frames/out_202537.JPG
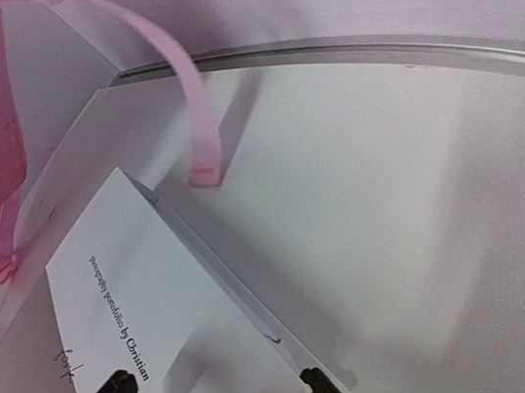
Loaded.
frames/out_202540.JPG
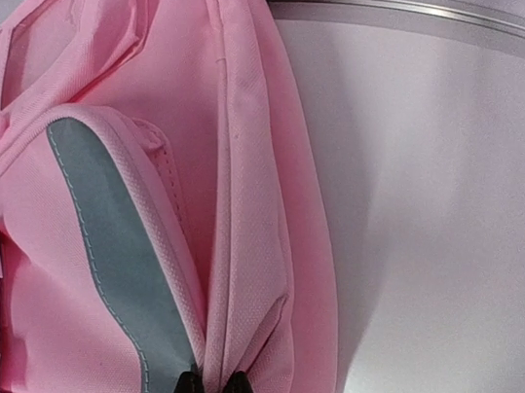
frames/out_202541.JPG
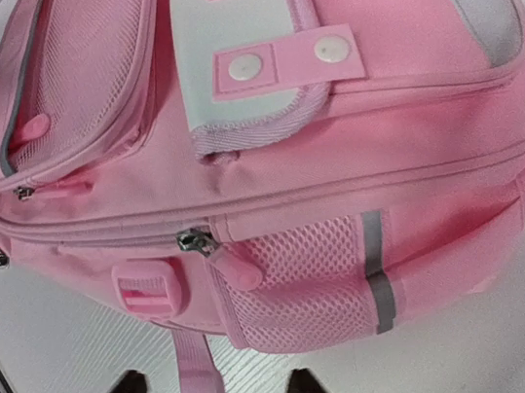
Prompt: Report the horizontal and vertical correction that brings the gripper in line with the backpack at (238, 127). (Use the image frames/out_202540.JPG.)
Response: 0.4 cm to the right; 6.6 cm up

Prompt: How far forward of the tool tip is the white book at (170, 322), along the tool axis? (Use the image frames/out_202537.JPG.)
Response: 3.2 cm

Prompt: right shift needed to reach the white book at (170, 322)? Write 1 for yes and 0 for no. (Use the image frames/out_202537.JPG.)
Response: 0

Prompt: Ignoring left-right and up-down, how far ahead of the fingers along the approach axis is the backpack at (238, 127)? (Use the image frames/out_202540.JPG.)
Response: 4.8 cm

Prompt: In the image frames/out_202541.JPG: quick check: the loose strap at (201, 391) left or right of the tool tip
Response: left

